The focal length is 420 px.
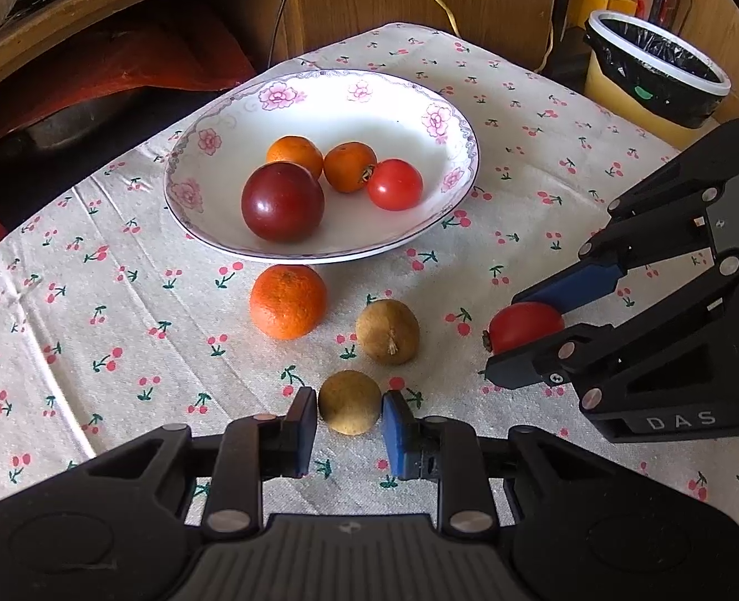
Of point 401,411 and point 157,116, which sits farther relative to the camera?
point 157,116

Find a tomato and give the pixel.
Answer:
[395, 185]

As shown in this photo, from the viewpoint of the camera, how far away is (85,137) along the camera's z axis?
1.039 feet

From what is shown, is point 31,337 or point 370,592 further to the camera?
point 31,337

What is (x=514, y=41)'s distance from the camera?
480 mm

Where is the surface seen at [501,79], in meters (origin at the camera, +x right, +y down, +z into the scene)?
(0.119, -0.196, 0.316)

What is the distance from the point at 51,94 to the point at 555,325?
0.428m

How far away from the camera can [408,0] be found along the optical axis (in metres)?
0.359

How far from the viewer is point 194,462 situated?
0.088 metres

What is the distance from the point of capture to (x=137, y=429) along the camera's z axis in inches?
6.18

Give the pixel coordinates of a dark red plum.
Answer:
(283, 201)

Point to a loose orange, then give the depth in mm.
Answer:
[288,301], 168 mm

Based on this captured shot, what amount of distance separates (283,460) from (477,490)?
0.052m

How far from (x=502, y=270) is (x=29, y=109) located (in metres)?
0.412

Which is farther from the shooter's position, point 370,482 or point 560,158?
point 560,158

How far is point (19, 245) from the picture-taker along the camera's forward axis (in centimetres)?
21.2

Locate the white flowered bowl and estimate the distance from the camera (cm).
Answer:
(213, 134), 24.2 cm

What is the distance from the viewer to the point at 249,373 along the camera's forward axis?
0.578 ft

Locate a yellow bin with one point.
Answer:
(652, 78)

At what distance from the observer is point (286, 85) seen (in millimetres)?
264

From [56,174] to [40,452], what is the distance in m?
0.297

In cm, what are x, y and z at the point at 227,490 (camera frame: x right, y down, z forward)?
(-2.6, 3.5, 6.7)

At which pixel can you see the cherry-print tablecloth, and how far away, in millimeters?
(69, 339), 180 millimeters
